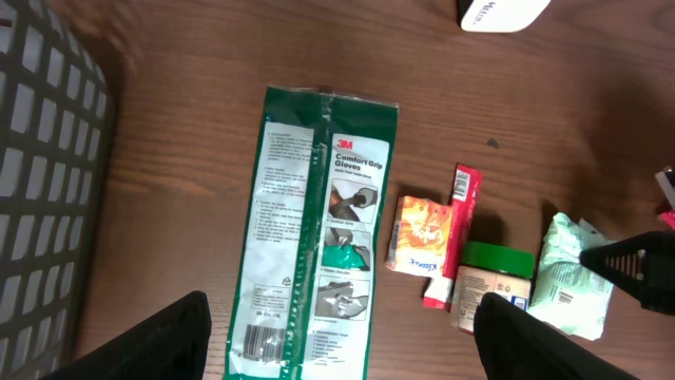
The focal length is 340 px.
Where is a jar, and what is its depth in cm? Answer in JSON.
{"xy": [496, 270], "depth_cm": 31.0}
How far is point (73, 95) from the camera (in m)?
0.236
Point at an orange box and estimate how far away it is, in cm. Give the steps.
Location: (420, 233)
Edges: (413, 274), (426, 200)
Apparent size = √((426 - 413)² + (274 - 200)²) = 75 px
Physical size ≈ 7.4 cm
Distance from the camera = focal length × physical size / apparent size = 340 × 7.4 / 75 = 33.5 cm
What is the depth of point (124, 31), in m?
0.340
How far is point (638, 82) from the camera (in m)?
0.432
